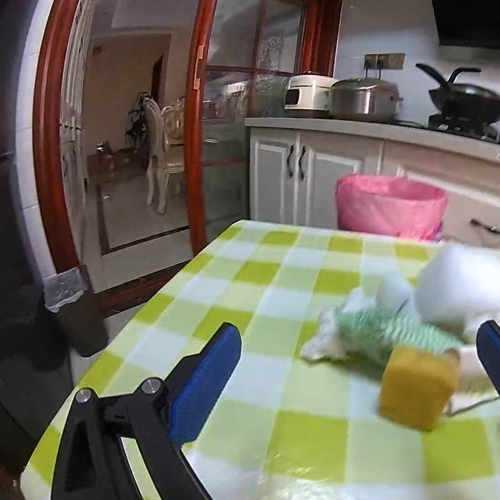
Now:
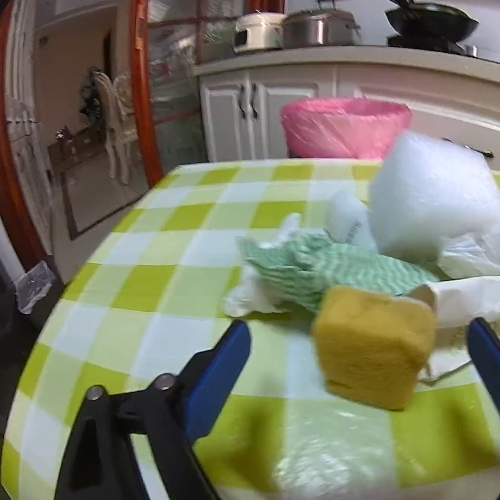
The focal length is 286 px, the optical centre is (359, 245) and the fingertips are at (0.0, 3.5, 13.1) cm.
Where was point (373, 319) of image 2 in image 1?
[424, 364]
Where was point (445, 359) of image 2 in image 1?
[463, 399]
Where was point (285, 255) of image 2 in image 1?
[365, 320]
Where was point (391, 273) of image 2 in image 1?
[433, 337]
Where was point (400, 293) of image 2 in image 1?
[438, 351]
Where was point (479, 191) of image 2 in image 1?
[497, 286]
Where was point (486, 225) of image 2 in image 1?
[499, 309]
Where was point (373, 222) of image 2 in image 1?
[419, 301]
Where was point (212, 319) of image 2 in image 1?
[290, 359]
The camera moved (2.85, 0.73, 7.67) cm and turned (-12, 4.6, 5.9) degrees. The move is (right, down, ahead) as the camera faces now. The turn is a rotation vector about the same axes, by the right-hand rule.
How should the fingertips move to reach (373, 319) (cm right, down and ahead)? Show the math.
Match in image 1: (424, 364)
Lens distortion: too large to triangulate
Depth by eye ≈ 11.0 cm
Right of the camera = (x - centre x) × depth / focal length = (373 - 359) × 11.0 / 286 = 0.5 cm
Down from the camera = (y - centre y) × depth / focal length = (319 - 245) × 11.0 / 286 = 2.8 cm
Offset = (right, down, depth) - fingertips = (0.5, 2.8, 11.0) - (0.0, 3.5, 13.1) = (0.5, -0.7, -2.1) cm
Between the fingers? maybe
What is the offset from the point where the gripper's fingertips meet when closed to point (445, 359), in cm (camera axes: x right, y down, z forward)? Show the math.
Match in image 1: (463, 399)
Lens distortion: too large to triangulate
Depth by eye ≈ 15.8 cm
Right of the camera ≈ 5.2 cm
Down from the camera ≈ 6.9 cm
Offset = (right, down, depth) - fingertips = (5.2, 6.9, 15.8) - (0.0, 3.5, 13.1) = (5.2, 3.4, 2.7) cm
Between the fingers? no
